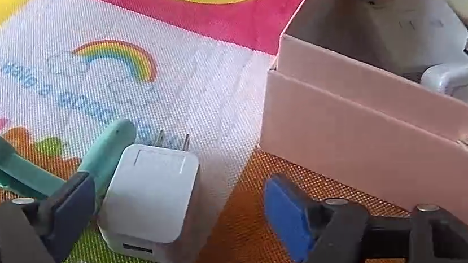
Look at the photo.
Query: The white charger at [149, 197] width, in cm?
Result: 3.4 cm
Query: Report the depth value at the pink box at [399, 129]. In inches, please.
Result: 5.8 in
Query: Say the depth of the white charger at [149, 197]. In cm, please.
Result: 16.3 cm
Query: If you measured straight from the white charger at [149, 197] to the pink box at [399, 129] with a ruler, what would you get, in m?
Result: 0.102 m
